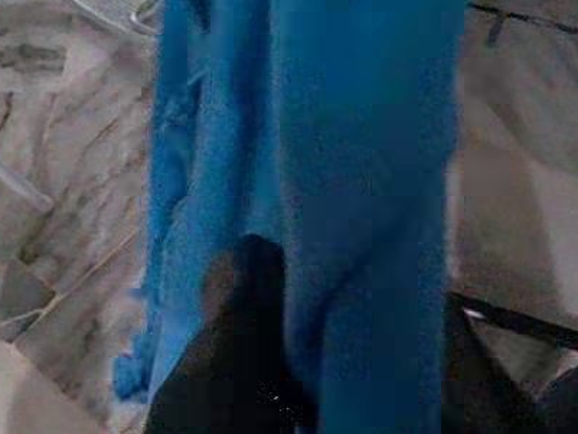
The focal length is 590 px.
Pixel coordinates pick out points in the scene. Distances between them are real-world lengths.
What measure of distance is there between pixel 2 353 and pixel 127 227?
0.252 m

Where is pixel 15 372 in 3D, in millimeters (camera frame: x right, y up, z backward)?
(-372, -211, -770)

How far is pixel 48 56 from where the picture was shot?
106.2 centimetres

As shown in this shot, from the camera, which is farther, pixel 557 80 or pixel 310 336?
pixel 557 80

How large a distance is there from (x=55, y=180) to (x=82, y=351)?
11.55 inches

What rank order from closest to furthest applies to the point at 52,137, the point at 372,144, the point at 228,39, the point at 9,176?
the point at 372,144 < the point at 228,39 < the point at 9,176 < the point at 52,137

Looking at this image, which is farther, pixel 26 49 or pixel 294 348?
pixel 26 49

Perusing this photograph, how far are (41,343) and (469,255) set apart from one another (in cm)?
63.6

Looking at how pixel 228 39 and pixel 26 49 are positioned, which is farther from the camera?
pixel 26 49

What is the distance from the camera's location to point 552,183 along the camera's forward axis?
0.956 m

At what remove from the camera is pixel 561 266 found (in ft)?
2.902

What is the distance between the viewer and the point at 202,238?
0.360ft

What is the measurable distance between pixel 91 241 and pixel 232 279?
0.856 metres

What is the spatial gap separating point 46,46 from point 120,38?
0.133m

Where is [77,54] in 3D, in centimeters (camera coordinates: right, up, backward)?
(-38.3, 29.3, -106.7)

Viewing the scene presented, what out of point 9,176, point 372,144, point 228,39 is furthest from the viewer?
point 9,176

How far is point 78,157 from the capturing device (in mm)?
954

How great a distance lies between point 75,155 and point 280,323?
37.94 inches

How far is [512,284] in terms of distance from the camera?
0.865 metres

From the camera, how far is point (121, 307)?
0.827 m

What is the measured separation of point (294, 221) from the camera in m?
0.059

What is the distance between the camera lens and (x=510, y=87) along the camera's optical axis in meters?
1.056

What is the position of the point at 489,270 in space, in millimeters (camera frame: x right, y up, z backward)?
(301, -81, -874)
